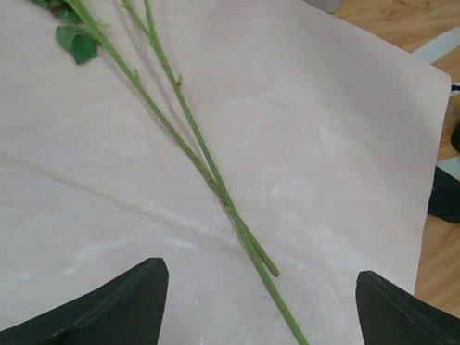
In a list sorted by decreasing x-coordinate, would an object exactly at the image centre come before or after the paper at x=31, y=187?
Before.
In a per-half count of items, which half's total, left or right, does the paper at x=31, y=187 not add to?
Right.
